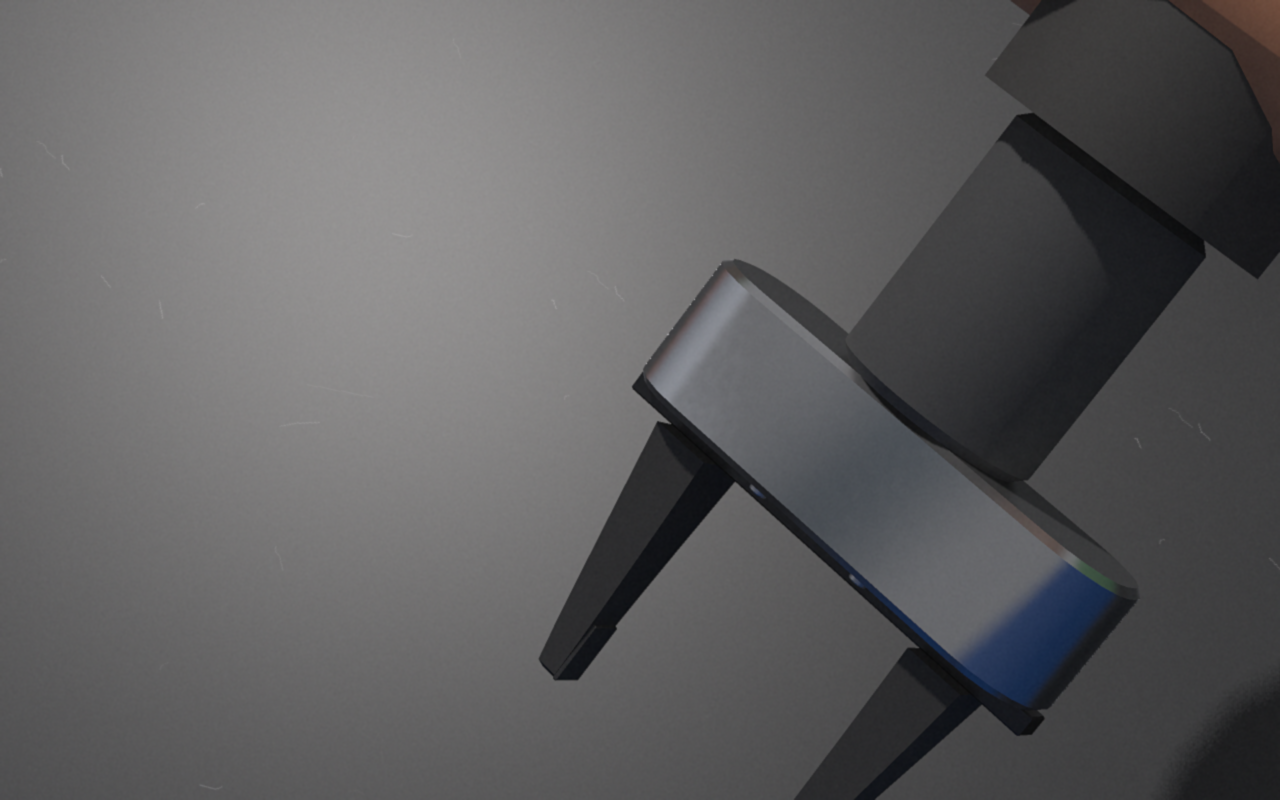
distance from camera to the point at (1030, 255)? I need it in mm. About 535 mm from the camera.
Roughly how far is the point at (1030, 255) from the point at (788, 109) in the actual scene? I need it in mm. approx 326 mm
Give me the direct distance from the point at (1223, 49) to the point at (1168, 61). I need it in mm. Best guess: 12 mm.
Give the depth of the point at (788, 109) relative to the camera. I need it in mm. It's about 851 mm away.
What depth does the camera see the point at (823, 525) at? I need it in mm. It's roughly 555 mm from the lens.
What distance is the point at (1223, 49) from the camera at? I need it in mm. 510 mm.
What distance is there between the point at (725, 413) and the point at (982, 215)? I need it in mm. About 79 mm apart.
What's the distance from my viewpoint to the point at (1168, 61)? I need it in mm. Estimated at 514 mm.
